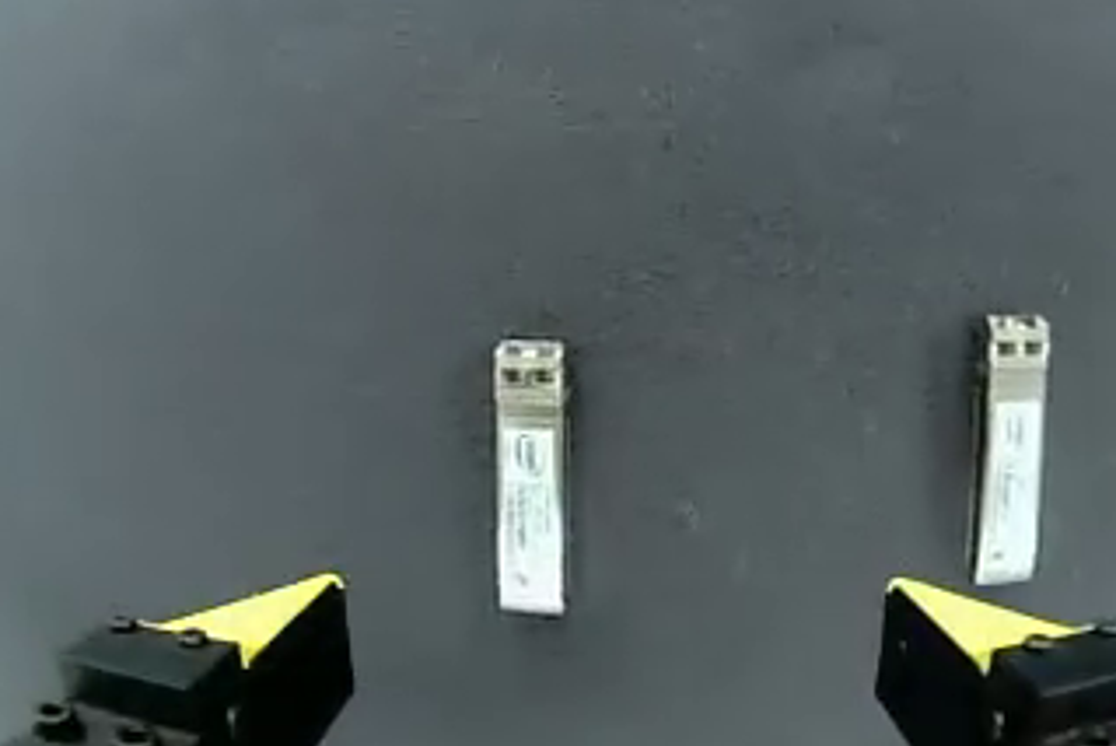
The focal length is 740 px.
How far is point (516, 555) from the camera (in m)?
0.15
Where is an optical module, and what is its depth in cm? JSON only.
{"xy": [533, 478], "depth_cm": 14.8}
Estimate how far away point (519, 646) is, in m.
0.15
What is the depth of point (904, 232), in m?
0.15
